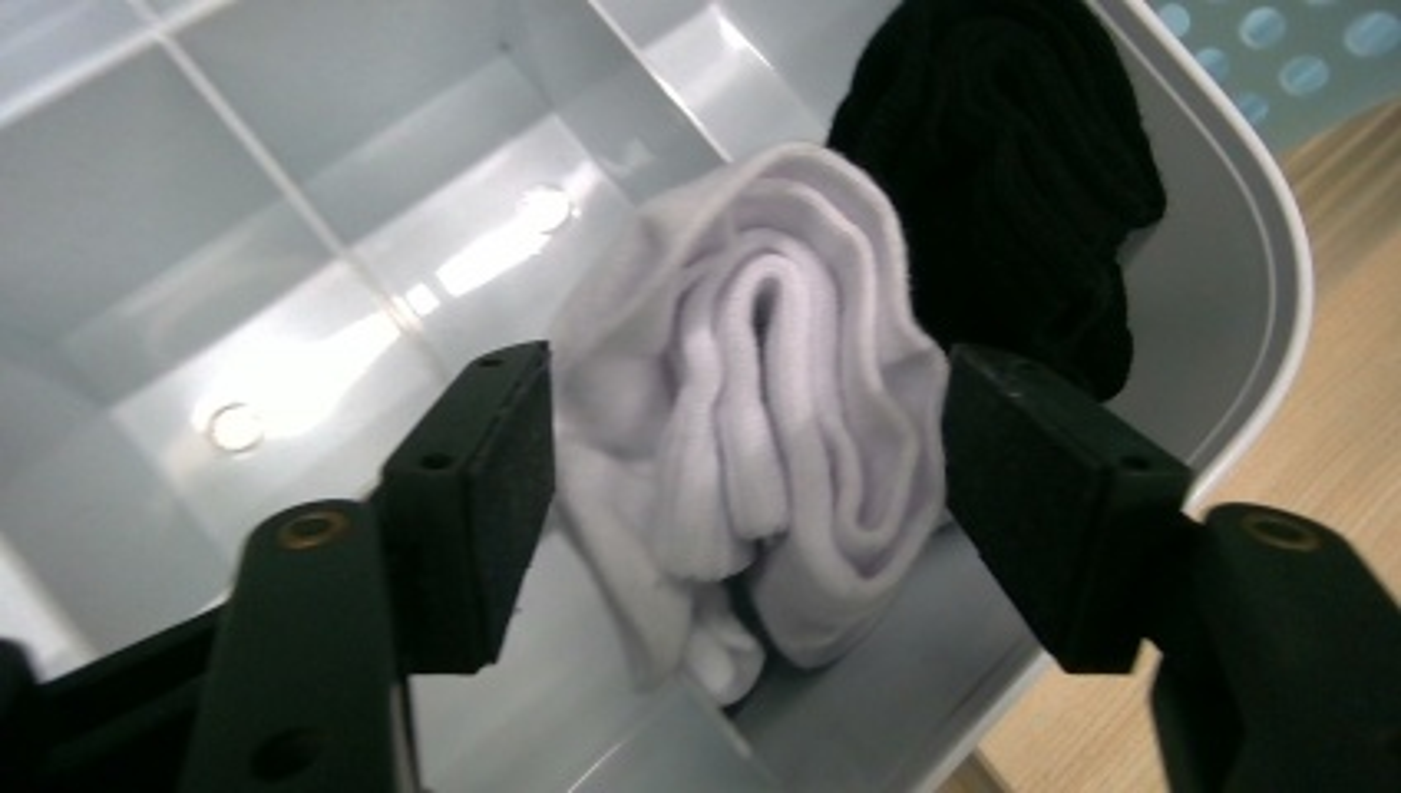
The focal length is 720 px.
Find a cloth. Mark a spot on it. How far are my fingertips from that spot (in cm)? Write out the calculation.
Where the fingertips would meet: at (764, 409), depth ≈ 11.2 cm
Cloth: at (751, 371), depth ≈ 10.7 cm
Forward = object depth − fingertip depth = 10.7 − 11.2 = -0.5 cm
Right of the fingertips ≈ -0.2 cm
Down from the fingertips ≈ -0.6 cm
Total distance = √(forward² + right² + down²) = √((-0.5)² + (-0.2)² + (-0.6)²) = 0.8 cm
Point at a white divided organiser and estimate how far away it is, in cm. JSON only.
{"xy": [328, 183], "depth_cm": 16.8}
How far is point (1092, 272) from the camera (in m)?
0.101
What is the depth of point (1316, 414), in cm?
19.9
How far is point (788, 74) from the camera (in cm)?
19.0
